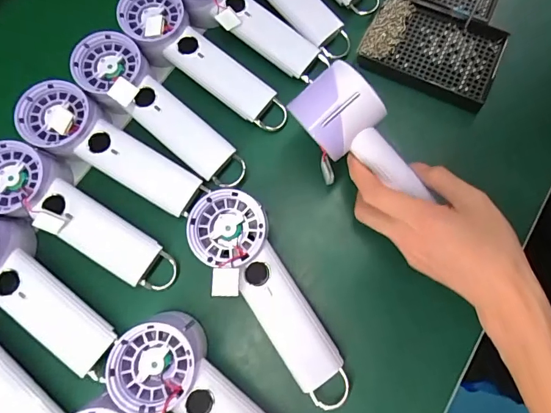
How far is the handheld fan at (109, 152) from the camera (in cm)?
40.8
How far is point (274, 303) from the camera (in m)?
0.323
